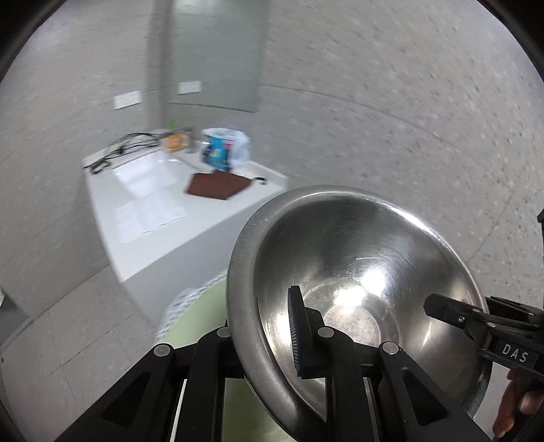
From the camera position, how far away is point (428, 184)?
338 mm

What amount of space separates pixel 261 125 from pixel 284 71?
0.574 ft

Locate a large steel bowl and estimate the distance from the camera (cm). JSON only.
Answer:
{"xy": [360, 258], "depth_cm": 17.8}

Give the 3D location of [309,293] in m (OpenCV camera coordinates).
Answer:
(0.030, 0.047, 0.169)

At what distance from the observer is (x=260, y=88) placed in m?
0.47

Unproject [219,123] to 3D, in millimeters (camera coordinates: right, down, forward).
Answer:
(-189, -395, 640)

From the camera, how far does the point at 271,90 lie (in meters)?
0.46

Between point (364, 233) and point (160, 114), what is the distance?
1.18 m

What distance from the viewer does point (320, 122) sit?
0.43 m

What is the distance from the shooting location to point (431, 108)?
0.26m

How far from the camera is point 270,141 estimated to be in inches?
21.75

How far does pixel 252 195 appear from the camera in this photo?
0.60 metres

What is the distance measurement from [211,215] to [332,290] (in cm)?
44.5

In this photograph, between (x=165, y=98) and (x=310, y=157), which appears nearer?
(x=310, y=157)

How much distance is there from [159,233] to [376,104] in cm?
58.7

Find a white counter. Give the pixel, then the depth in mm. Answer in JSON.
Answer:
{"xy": [164, 241], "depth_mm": 467}

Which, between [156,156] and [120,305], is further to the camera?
[120,305]

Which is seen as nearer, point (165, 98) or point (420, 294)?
point (420, 294)

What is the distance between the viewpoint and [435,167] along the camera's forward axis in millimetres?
312
